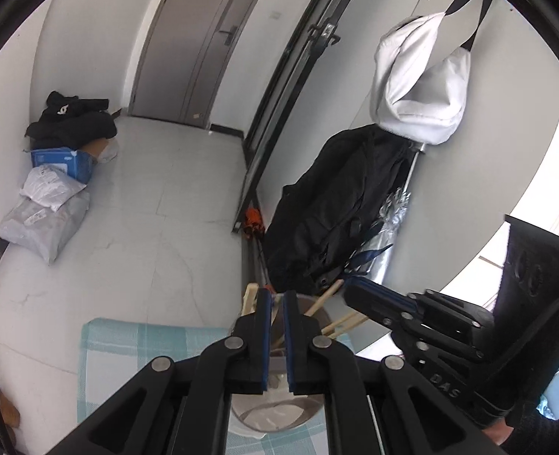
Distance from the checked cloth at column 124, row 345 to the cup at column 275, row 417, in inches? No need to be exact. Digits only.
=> 8
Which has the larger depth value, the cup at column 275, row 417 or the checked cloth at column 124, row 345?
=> checked cloth
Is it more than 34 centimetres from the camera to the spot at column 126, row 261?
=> Yes
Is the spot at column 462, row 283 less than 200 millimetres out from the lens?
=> No
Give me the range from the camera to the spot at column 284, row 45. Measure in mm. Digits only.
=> 1666
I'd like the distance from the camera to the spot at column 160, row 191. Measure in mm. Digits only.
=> 1146
